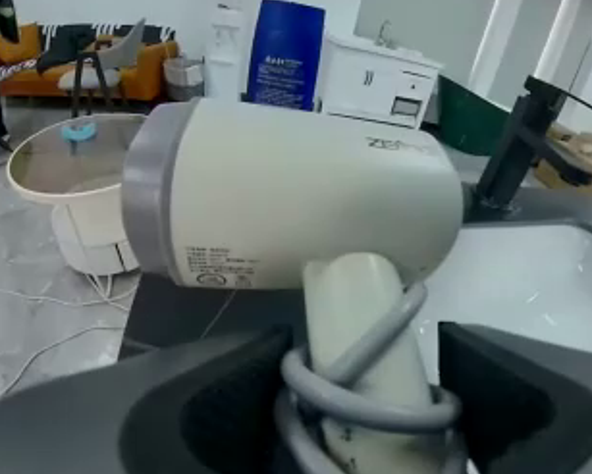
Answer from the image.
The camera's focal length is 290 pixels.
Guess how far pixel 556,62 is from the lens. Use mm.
2252 millimeters
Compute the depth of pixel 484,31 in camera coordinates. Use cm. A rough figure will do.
220 centimeters
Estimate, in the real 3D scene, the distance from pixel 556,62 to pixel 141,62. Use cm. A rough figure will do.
442 centimeters
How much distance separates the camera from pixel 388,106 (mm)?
2258 millimeters
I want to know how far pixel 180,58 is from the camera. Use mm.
2124 millimeters
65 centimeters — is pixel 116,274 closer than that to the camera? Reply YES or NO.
NO
